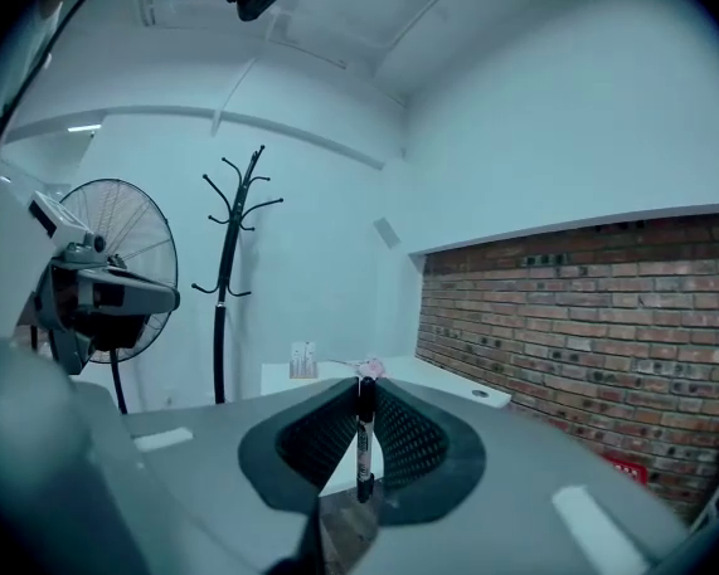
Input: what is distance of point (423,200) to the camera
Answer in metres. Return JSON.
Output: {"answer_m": 1.091}
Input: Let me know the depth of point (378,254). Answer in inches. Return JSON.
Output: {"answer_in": 50.3}
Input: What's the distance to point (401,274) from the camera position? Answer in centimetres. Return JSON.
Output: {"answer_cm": 116.8}
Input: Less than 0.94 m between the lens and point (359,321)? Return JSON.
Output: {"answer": false}
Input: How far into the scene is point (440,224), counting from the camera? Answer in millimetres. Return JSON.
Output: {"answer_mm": 969}
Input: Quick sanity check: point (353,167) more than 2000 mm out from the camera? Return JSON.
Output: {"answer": false}
